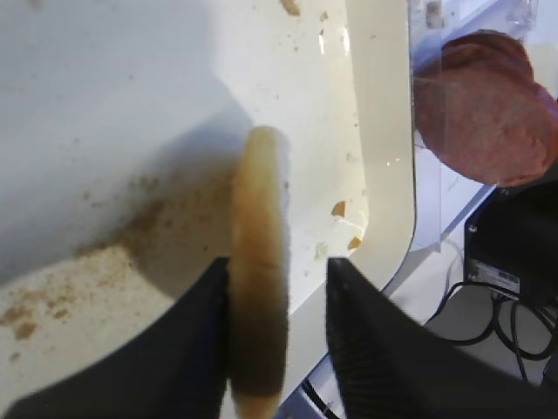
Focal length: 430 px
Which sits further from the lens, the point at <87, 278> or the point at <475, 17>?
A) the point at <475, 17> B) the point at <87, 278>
A)
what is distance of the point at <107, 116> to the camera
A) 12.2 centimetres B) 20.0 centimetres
A)
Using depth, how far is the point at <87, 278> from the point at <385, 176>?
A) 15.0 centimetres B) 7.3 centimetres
A)
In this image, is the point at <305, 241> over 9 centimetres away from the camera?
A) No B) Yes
B)
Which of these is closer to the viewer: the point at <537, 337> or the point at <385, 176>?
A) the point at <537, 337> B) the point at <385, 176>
B)
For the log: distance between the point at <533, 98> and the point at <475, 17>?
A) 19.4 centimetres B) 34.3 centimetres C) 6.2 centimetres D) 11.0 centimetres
D)
